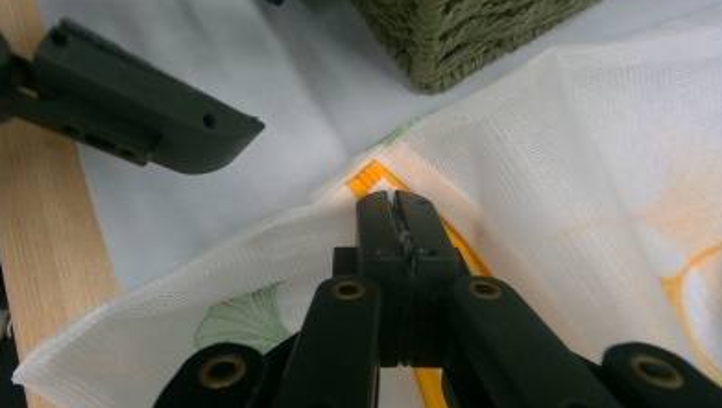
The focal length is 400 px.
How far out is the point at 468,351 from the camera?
0.057 m

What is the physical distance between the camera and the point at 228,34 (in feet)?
0.517

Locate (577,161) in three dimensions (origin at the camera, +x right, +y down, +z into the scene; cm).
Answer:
(5.5, -1.1, 10.3)

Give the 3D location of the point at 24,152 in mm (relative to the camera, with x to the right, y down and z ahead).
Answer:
(-145, -22, 170)

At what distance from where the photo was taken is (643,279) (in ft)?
0.320

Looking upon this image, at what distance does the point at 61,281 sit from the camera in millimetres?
153

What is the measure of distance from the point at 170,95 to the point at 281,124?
0.071 meters

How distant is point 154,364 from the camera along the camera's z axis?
108mm

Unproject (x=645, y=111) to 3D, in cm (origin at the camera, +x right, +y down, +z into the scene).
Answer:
(9.3, -3.0, 13.1)

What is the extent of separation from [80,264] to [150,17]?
104 millimetres

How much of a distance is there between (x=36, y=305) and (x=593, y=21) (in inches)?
9.15

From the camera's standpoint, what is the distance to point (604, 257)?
0.308 feet

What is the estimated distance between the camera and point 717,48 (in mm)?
134

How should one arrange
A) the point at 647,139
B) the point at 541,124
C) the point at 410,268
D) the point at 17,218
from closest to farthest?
the point at 410,268 < the point at 541,124 < the point at 647,139 < the point at 17,218

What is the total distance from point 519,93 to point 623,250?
0.047 m

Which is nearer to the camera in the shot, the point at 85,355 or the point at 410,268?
the point at 410,268

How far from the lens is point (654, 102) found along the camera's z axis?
0.430ft

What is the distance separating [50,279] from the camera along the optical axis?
0.154 m

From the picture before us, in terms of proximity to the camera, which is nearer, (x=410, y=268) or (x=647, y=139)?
(x=410, y=268)

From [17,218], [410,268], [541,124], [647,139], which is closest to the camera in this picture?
[410,268]

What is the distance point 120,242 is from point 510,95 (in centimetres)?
13.3

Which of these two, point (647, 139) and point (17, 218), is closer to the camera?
point (647, 139)
